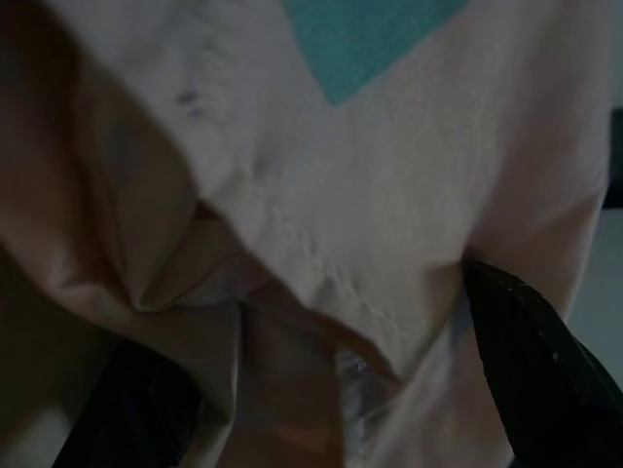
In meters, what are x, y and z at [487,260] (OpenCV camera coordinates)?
(0.044, 0.007, 0.100)

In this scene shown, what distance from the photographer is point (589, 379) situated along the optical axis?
6.9 centimetres

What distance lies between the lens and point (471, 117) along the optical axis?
84 millimetres

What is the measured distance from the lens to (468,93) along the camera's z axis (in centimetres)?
8.1

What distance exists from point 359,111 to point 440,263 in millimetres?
44

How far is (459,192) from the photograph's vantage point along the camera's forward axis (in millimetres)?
90

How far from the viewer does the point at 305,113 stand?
0.067 meters

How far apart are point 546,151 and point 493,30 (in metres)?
0.033

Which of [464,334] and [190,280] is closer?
[190,280]

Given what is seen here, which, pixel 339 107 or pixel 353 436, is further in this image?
pixel 353 436

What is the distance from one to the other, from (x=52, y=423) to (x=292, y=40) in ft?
0.267

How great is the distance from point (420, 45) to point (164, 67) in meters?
0.044

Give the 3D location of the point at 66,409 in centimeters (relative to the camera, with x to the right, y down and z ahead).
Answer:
(-4.7, 3.3, 7.4)

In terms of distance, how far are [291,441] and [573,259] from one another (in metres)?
0.080

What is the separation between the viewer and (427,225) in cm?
8.9

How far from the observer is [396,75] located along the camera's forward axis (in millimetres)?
69

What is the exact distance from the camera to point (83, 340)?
71 millimetres

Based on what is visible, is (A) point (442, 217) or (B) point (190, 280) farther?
(A) point (442, 217)

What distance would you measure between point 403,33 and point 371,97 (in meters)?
0.012

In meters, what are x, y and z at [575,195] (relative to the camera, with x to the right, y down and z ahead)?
(0.063, -0.009, 0.095)

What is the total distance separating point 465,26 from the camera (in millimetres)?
73
